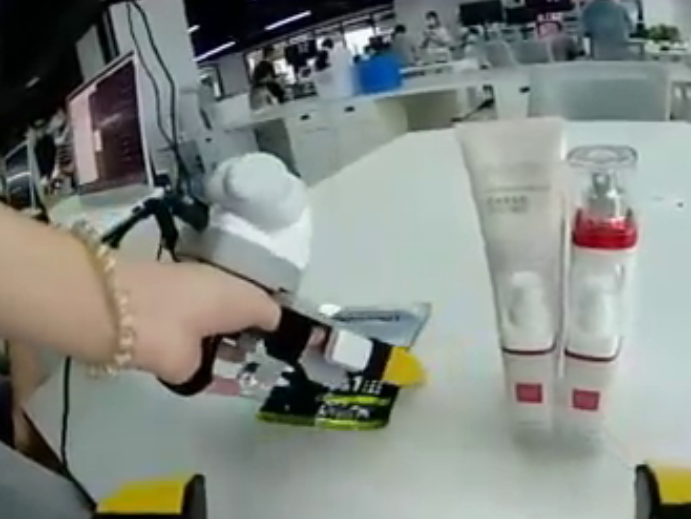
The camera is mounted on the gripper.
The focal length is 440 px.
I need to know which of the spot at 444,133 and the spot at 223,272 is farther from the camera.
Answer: The spot at 444,133
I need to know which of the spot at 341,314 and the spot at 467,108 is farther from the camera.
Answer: The spot at 467,108
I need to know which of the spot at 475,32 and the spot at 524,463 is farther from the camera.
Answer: The spot at 475,32
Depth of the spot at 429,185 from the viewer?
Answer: 755 millimetres
